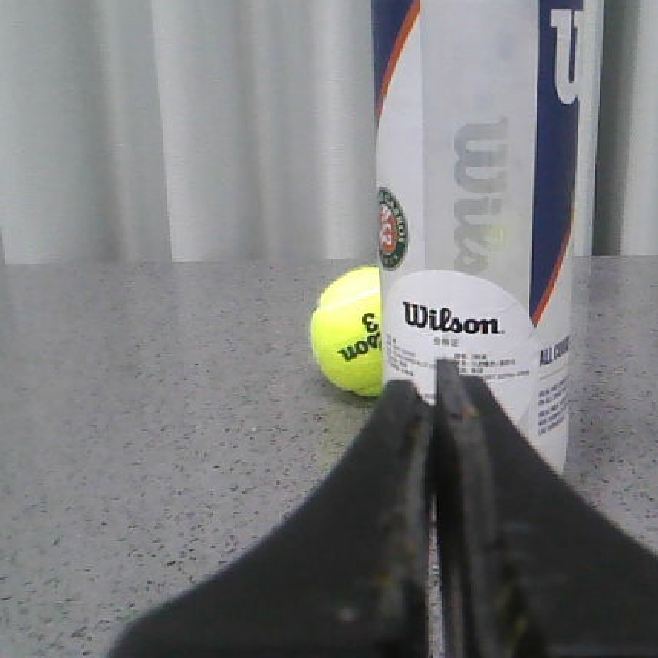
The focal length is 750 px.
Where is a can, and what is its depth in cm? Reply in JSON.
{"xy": [476, 17], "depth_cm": 23.4}
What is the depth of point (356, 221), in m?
0.667
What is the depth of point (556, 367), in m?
0.276
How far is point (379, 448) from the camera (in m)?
0.095
